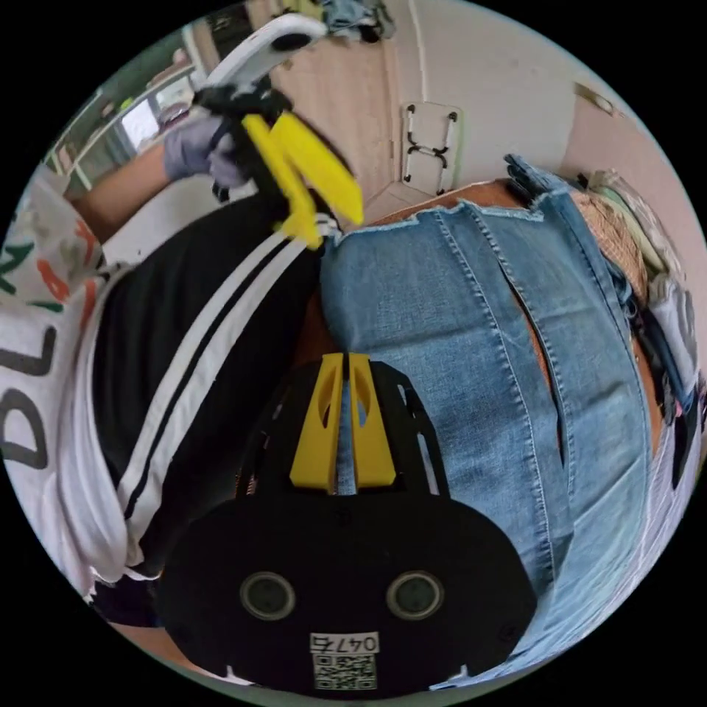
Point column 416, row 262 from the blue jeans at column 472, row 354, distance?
Estimated: 5.4 in.
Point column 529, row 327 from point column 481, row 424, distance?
Estimated: 5.2 in.
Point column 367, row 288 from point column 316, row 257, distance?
Estimated: 3.7 in.
